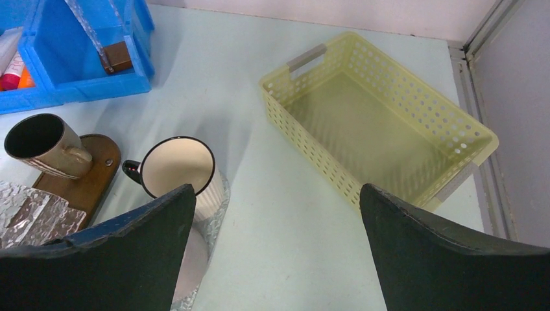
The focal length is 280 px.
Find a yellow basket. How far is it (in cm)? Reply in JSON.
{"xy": [382, 134], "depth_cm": 47.5}
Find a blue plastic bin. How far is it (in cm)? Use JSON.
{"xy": [58, 52], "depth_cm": 47.3}
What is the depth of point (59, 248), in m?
0.064
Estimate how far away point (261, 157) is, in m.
0.452
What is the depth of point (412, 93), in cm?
45.0
